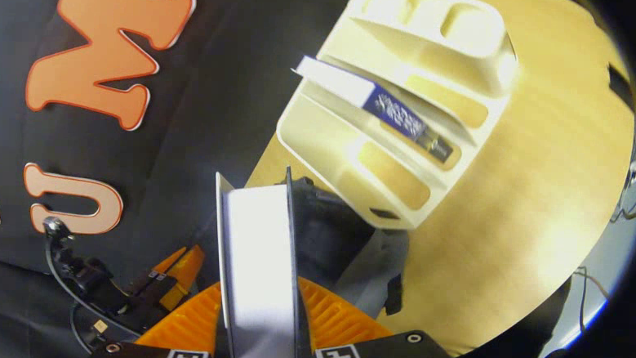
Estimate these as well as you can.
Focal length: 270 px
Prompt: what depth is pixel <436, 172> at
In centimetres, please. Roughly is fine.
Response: 40 centimetres.

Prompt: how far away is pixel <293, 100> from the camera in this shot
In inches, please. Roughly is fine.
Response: 15 inches.

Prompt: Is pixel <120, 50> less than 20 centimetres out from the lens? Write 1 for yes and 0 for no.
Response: 0

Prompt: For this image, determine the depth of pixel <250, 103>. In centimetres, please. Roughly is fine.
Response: 60 centimetres.

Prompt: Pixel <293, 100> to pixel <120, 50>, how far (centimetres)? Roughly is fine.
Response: 37 centimetres.

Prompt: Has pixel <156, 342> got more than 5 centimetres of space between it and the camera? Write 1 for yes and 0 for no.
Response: 1

